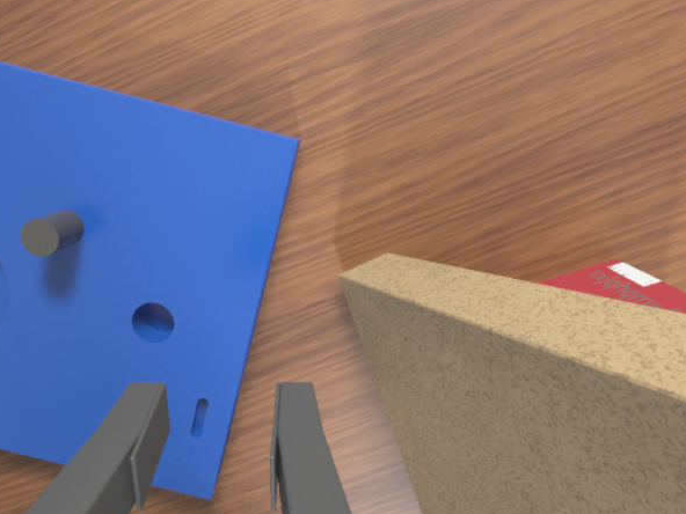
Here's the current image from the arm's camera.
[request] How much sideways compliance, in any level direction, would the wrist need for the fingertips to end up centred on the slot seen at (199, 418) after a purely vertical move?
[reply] about 52 mm
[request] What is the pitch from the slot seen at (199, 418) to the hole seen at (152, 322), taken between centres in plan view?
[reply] about 43 mm
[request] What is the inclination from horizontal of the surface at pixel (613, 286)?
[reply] about 90°
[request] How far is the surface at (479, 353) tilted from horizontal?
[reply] about 67°
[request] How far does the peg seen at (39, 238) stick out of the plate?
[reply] about 19 mm
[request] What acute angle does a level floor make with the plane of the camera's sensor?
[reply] about 14°
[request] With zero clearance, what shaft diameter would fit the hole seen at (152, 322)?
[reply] about 16 mm
